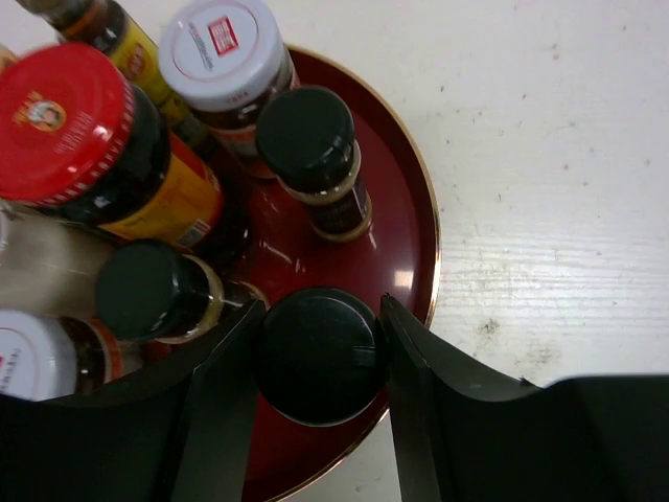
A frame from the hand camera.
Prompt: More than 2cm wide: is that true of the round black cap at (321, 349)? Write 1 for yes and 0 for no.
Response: 1

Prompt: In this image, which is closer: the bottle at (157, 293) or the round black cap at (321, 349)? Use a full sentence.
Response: Of the two, the bottle at (157, 293) and the round black cap at (321, 349), the one nearest the camera is the round black cap.

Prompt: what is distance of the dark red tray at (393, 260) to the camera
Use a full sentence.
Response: From the lens, the dark red tray at (393, 260) is about 252mm away.

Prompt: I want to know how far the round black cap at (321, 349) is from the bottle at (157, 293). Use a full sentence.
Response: The segment joining the round black cap at (321, 349) and the bottle at (157, 293) has a length of 74mm.

